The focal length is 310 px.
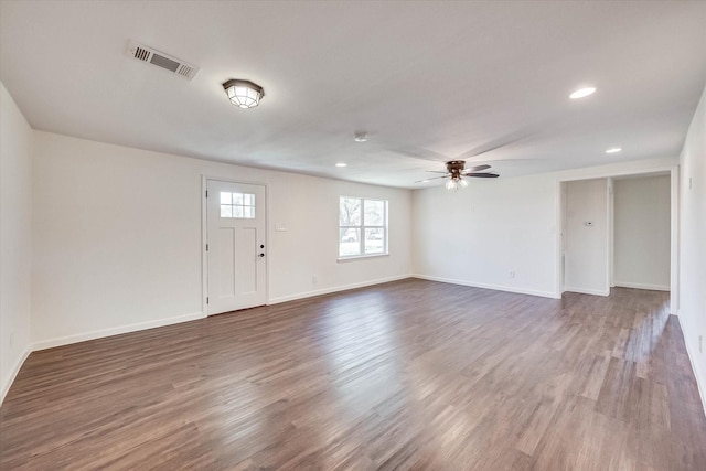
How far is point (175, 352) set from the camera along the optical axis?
10.5ft

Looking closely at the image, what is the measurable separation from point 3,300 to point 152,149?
218 centimetres

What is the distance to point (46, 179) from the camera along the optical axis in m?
3.29

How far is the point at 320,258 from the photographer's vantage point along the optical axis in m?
5.93

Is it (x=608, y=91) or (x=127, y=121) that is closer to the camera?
(x=608, y=91)

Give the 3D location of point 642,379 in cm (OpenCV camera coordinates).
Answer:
(245, 122, 259)

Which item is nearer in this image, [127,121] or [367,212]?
[127,121]

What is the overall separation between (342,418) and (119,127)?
3.39 m

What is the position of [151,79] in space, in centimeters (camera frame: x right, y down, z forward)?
(-137, -106, 209)

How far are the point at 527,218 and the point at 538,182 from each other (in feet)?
2.28

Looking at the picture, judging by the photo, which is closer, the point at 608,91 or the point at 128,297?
the point at 608,91

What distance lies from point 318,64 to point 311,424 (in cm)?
230

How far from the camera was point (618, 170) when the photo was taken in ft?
15.7

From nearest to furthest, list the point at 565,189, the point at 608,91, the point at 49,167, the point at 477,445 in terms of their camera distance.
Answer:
the point at 477,445 < the point at 608,91 < the point at 49,167 < the point at 565,189

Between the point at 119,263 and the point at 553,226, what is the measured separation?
6713 millimetres

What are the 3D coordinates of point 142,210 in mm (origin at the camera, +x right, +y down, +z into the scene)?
(-2668, -322, 3885)

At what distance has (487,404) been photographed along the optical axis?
2.24 metres

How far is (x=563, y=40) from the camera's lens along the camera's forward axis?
1626 millimetres

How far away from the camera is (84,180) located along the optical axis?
3.51 meters

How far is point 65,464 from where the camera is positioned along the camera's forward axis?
1.67 meters

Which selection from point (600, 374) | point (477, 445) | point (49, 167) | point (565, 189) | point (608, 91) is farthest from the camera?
point (565, 189)

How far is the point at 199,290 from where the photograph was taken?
440cm

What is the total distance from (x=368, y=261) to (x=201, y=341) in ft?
13.2
